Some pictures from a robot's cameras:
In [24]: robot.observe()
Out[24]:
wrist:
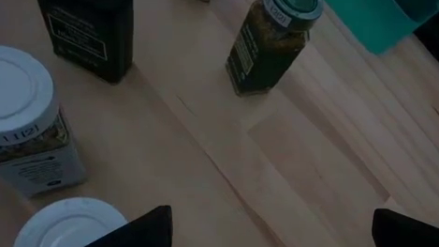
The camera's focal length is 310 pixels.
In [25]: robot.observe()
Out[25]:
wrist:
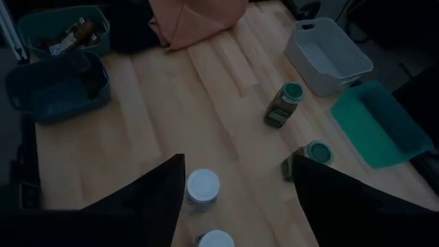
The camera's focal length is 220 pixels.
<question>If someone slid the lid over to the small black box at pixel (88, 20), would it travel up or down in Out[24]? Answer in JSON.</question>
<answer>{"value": "up"}</answer>
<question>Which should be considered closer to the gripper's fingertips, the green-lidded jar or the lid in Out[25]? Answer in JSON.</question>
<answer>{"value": "lid"}</answer>
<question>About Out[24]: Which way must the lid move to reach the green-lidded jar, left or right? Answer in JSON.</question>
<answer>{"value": "right"}</answer>
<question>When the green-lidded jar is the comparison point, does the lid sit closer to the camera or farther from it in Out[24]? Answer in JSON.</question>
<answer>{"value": "closer"}</answer>
